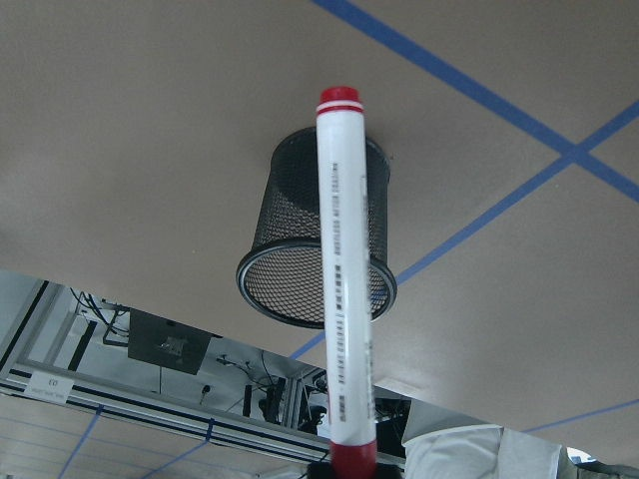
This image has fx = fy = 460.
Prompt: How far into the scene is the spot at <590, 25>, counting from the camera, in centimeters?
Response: 23.6 cm

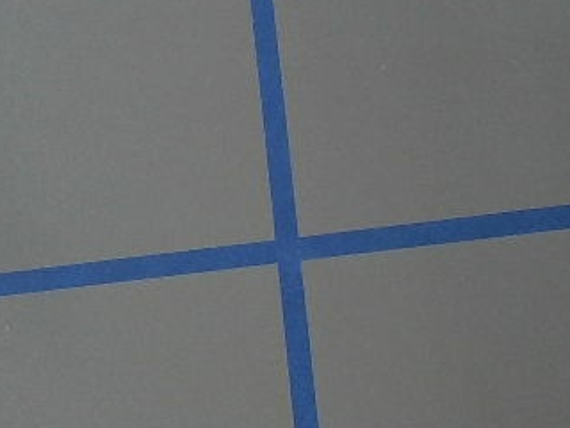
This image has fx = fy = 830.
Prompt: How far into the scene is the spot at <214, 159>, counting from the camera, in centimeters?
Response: 35.9 cm

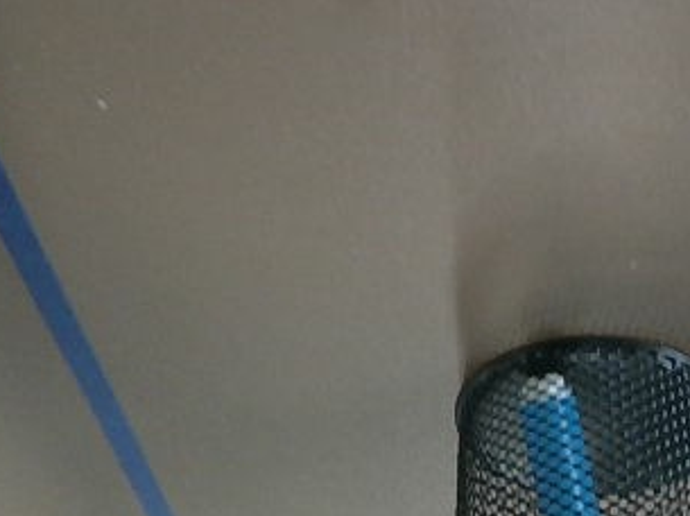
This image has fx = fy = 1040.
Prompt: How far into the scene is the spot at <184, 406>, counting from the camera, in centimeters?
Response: 34.0 cm

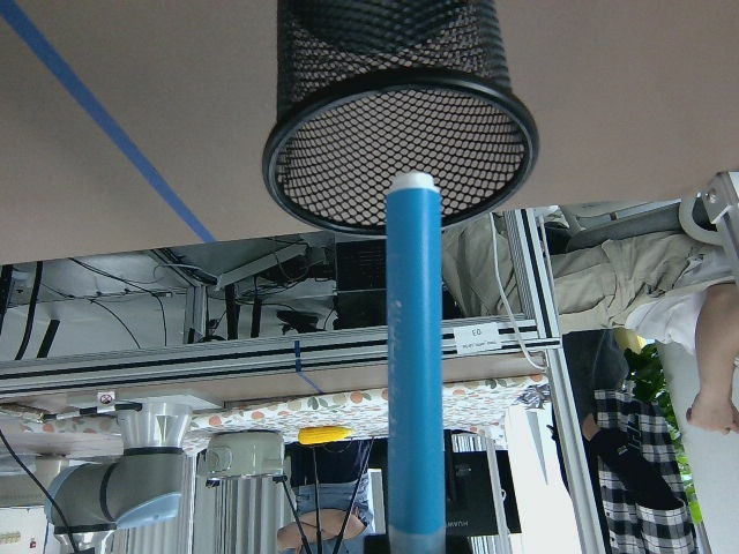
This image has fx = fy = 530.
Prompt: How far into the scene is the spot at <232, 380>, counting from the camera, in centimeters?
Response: 103.3 cm

